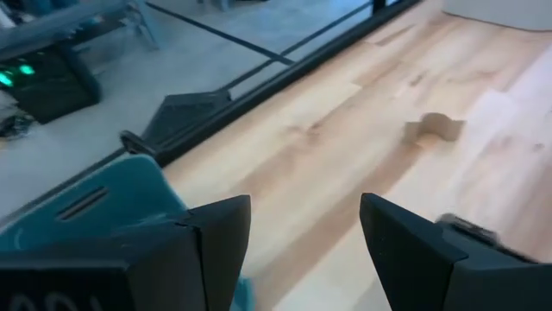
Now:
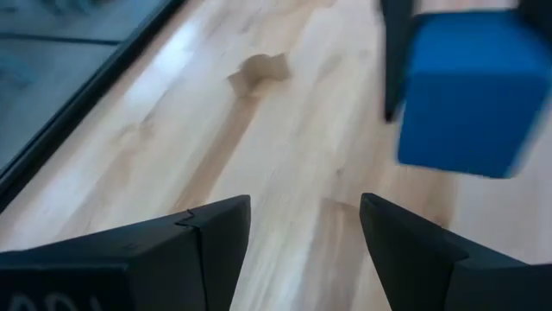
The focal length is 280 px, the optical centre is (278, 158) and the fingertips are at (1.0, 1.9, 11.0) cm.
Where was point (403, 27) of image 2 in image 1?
out of view
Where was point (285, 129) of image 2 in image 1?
[446, 184]
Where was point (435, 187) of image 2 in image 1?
out of view
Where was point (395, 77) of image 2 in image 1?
out of view
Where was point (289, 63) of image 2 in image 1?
[462, 130]
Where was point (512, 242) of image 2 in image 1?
out of view
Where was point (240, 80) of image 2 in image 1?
[414, 128]
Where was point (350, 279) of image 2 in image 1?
out of view
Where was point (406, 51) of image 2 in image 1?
out of view
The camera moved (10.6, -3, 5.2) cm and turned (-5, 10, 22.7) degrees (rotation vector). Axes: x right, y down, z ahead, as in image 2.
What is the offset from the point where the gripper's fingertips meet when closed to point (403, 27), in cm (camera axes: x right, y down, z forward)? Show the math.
In image 1: out of view, so can't triangulate
Depth ≈ 9.1 cm
Right of the camera = (x − centre x) × depth ÷ focal length = (403 − 278) × 9.1 ÷ 280 = 4.1 cm
Down from the camera = (y − centre y) × depth ÷ focal length = (27 − 158) × 9.1 ÷ 280 = -4.3 cm
From the fingertips = (right, down, depth) − fingertips = (4.1, -4.3, 9.1) − (1.0, 1.9, 11.0) = (3.1, -6.2, -1.9) cm
Between the fingers? no
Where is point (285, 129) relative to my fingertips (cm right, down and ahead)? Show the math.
In image 1: (446, 184)
Lens distortion: small
With the camera's turn undone = (446, 184) rotated by (5, -10, -22.7) degrees = (380, 106)
Parallax in x = 380 − 285 = 95 px
Pixels from centre = 380 − 278 = 102 px
Depth = (focal length × move right − pixels from centre × move ahead) ÷ parallax = (280 × 10.6 − 102 × 5.2) ÷ 95 = (2968 − 530.4) ÷ 95 = 2437.6 ÷ 95 = 25.7 cm
Right of the camera = (x − centre x) × depth ÷ focal length = (285 − 278) × 25.7 ÷ 280 = 0.6 cm
Down from the camera = (y − centre y) × depth ÷ focal length = (129 − 158) × 25.7 ÷ 280 = -2.7 cm
From the fingertips = (right, down, depth) − fingertips = (0.6, -2.7, 25.7) − (1.0, 1.9, 11.0) = (-0.4, -4.6, 14.7) cm
Between the fingers? no
